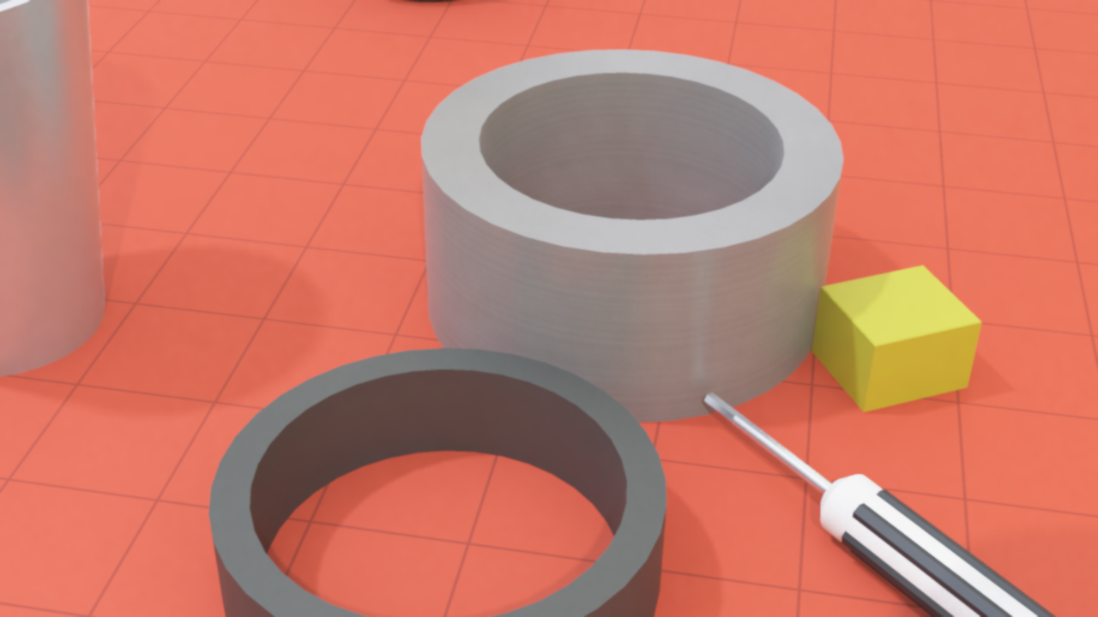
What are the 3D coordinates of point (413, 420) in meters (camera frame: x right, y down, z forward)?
(-0.031, 0.026, 0.339)

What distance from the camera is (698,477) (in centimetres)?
33.9

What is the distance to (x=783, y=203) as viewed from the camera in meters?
0.346

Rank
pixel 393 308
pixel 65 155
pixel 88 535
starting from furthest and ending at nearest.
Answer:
pixel 393 308, pixel 65 155, pixel 88 535

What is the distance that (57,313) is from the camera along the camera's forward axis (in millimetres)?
364

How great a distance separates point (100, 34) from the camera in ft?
1.734

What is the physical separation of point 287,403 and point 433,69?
0.705 ft

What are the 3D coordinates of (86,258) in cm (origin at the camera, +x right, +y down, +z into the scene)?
(-11.4, -1.2, 36.6)

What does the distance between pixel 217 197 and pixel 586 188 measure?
11.0cm

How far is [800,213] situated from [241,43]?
0.257m

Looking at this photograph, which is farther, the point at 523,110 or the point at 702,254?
the point at 523,110

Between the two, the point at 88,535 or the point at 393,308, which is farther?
the point at 393,308

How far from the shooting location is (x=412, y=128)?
47.4 cm

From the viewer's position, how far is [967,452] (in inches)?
13.68

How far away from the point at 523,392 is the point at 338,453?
0.044m

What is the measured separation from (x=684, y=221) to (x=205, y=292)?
0.137 metres

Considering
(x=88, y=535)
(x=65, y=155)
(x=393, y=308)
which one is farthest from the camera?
(x=393, y=308)

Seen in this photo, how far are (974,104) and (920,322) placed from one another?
0.164 metres

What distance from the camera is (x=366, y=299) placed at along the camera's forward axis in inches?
15.57

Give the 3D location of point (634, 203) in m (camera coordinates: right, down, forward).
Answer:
(0.024, -0.030, 0.424)

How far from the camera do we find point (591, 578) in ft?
0.916

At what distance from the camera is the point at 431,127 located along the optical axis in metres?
0.374
